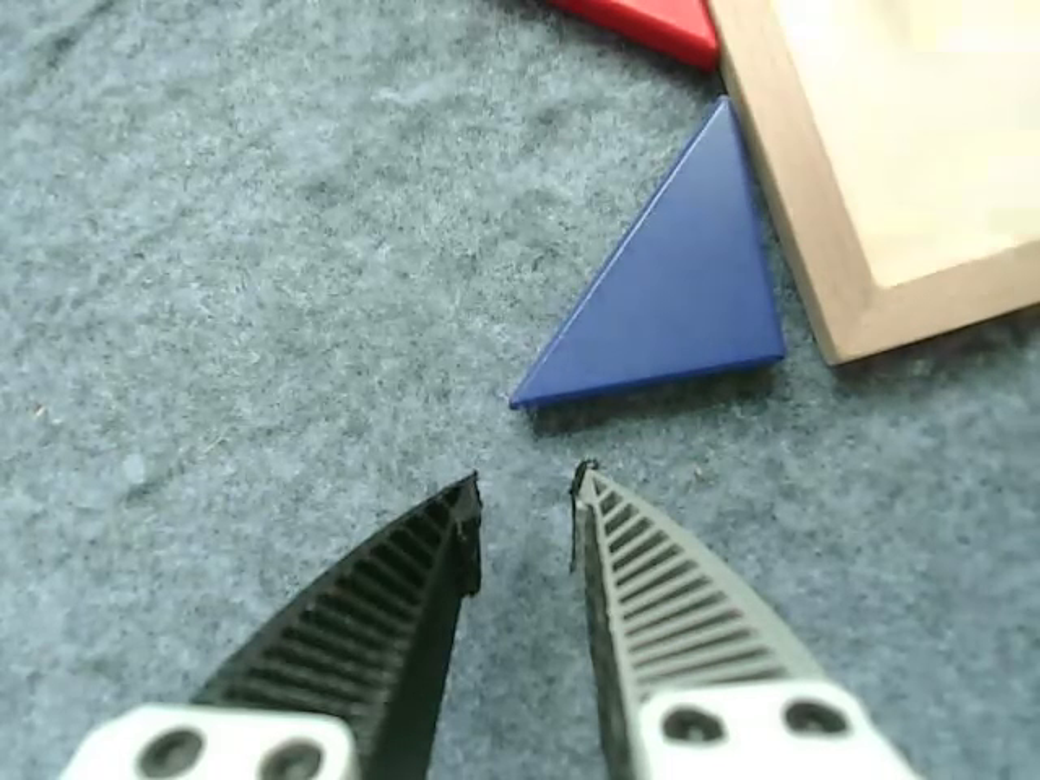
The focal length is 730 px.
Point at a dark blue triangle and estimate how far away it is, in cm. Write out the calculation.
Pixel: (675, 293)
Edge pixels: (617, 250), (775, 361)
Span in pixels = √((775 − 617)² + (361 − 250)²) = 193 px
Real span ≈ 3.3 cm
Depth = focal length × real span / span in pixels = 730 × 3.3 / 193 = 12.5 cm
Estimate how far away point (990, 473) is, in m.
0.12
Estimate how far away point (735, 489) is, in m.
0.13
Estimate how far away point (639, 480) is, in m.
0.13
